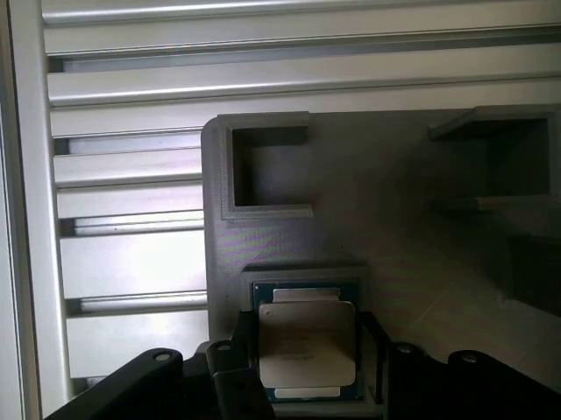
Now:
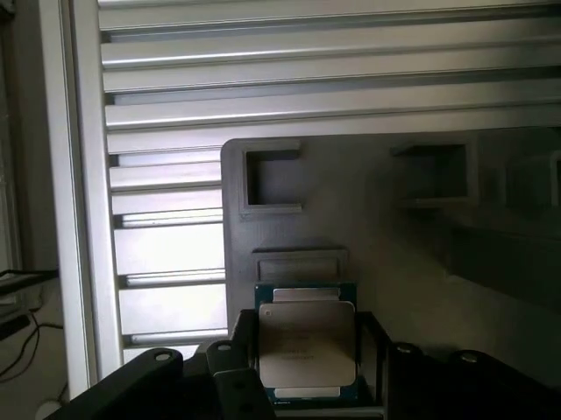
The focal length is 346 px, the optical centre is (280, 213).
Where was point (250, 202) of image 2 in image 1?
[239, 202]
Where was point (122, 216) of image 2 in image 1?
[73, 220]
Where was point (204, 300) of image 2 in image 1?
[180, 330]
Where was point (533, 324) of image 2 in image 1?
out of view
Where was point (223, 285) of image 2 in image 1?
[205, 312]
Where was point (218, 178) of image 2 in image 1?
[199, 169]
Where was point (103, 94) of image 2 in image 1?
[45, 57]
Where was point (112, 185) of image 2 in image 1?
[58, 179]
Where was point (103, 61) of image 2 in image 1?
[44, 14]
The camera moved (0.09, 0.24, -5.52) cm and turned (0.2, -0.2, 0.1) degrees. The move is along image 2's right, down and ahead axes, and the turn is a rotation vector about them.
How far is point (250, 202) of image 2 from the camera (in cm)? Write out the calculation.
Match in image 1: (239, 202)
Lens distortion: small
Without the rotation = (239, 202) rotated by (-0.2, 0.2, -0.1) degrees = (240, 203)
Shift in x = 240 − 250 = -10 px
Pixels from centre = 240 − 280 = -40 px
Depth = (focal length × move right − pixels from centre × move ahead) ÷ shift = (346 × 0.09 − (-40) × (-5.52)) ÷ (-10) = (31.14 − 220.8) ÷ (-10) = -189.66 ÷ (-10) = 19.0 cm
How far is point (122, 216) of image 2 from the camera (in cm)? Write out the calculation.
Match in image 1: (73, 220)
Lens distortion: small
Without the rotation = (73, 220) rotated by (-0.2, 0.2, -0.1) degrees = (75, 222)
Shift in x = 75 − 122 = -47 px
Pixels from centre = 75 − 280 = -205 px
Depth = (focal length × move right − pixels from centre × move ahead) ÷ shift = (346 × 0.09 − (-205) × (-5.52)) ÷ (-47) = (31.14 − 1131.6) ÷ (-47) = -1100.46 ÷ (-47) = 23.4 cm
